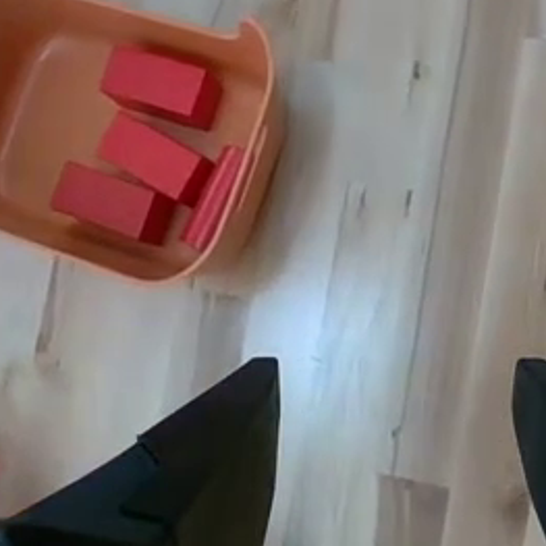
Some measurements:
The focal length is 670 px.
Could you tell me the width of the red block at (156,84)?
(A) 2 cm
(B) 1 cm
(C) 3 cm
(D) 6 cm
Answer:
C
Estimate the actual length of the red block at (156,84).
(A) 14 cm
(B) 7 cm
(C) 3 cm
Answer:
B
